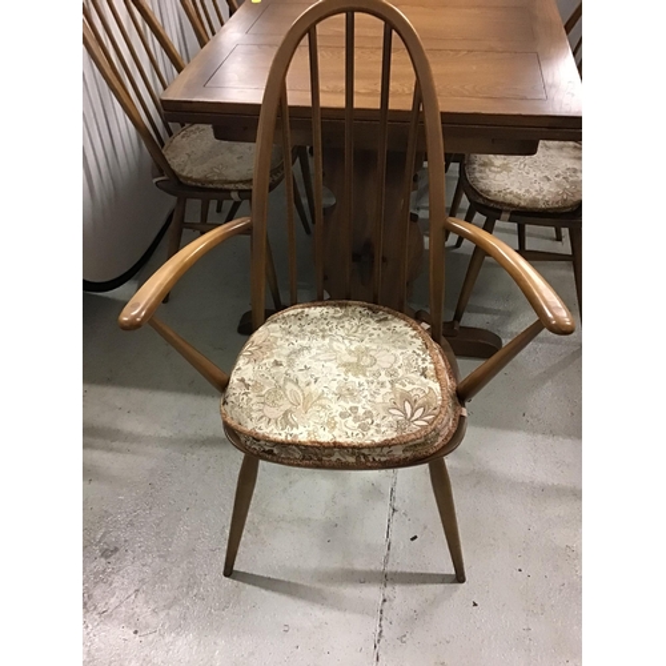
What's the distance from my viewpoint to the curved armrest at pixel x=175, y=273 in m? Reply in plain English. The curved armrest at pixel x=175, y=273 lies at roughly 1.52 m from the camera.
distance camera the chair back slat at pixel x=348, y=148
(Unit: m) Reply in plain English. The estimated depth of the chair back slat at pixel x=348, y=148 from the camera is 1.65 m.
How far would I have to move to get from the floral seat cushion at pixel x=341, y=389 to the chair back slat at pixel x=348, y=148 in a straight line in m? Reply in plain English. The direct distance between the floral seat cushion at pixel x=341, y=389 and the chair back slat at pixel x=348, y=148 works out to 0.43 m.
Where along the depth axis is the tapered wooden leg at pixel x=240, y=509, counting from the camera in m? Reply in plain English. Seen from the camera, the tapered wooden leg at pixel x=240, y=509 lies at a depth of 1.75 m.
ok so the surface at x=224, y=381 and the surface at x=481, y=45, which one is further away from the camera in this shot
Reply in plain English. Of the surface at x=224, y=381 and the surface at x=481, y=45, the camera is farther from the surface at x=481, y=45.
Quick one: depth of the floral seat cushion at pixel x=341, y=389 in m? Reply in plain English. From the look of it, the floral seat cushion at pixel x=341, y=389 is 1.60 m from the camera.
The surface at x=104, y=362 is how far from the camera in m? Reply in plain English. The camera is separated from the surface at x=104, y=362 by 2.31 m.
